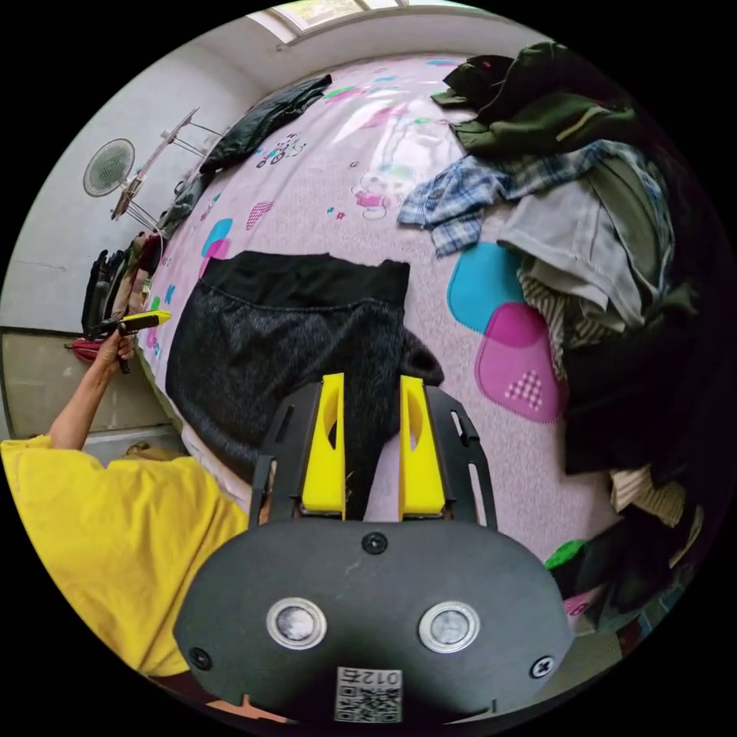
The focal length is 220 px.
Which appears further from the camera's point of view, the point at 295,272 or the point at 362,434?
the point at 295,272

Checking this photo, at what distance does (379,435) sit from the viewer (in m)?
0.212

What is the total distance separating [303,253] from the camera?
0.952 feet

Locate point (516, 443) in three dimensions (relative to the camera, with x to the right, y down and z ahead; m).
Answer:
(0.161, 0.072, 0.193)

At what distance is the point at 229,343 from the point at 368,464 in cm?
27.0

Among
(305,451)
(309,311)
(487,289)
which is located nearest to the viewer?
(305,451)

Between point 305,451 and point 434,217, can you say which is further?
point 434,217

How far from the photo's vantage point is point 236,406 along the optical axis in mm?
276

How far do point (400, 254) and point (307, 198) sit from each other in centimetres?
23.2

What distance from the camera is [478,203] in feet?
0.630

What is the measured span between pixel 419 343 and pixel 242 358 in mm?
244

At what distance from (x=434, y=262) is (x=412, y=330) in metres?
0.089

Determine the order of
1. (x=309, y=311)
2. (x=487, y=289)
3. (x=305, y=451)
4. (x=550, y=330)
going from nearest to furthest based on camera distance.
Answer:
(x=305, y=451) → (x=550, y=330) → (x=487, y=289) → (x=309, y=311)

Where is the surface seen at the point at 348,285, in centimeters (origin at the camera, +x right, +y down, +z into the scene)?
(-2.2, -10.4, 23.4)

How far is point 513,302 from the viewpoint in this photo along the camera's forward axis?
19.9 cm

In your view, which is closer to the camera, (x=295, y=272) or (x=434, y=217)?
(x=434, y=217)

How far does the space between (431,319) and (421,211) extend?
0.498 feet

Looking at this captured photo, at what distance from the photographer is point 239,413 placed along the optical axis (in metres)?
0.273

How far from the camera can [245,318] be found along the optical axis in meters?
0.287

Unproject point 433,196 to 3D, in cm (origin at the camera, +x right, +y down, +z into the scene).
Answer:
(8.8, -23.8, 21.9)

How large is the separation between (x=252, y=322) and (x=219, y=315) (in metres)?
0.096

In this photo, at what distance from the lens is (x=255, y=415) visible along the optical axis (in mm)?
265

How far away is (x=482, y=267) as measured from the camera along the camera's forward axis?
21.1cm
